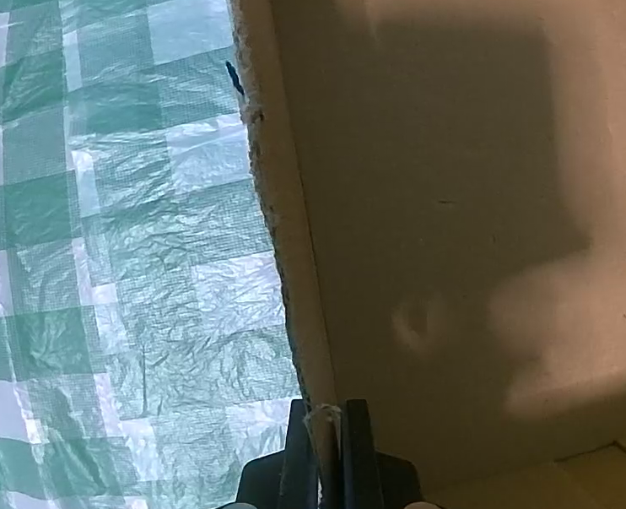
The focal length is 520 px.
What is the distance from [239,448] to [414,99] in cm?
16.2

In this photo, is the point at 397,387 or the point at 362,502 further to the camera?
the point at 397,387

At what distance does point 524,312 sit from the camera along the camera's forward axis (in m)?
0.201

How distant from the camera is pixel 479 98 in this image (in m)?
0.200

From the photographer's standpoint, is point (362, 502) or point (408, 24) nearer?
point (362, 502)

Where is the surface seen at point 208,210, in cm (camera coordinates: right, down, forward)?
(-4.2, -1.8, 20.4)

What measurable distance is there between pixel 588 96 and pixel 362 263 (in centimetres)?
12.7

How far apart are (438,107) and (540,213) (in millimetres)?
61

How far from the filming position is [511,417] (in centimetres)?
20.1

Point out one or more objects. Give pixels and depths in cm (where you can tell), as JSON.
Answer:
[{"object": "cardboard box", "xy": [276, 184]}, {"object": "green checked cloth", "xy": [73, 184], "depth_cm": 20.5}]

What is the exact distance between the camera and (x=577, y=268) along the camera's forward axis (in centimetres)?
20.0

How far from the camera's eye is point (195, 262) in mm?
205

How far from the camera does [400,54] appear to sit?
20.0 cm

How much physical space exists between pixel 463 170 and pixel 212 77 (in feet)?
0.360

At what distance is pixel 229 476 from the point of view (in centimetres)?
20.5

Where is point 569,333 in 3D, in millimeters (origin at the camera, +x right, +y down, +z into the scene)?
(110, 33, 201)

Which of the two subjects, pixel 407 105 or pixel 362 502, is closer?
pixel 362 502

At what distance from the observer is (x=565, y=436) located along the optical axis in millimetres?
201
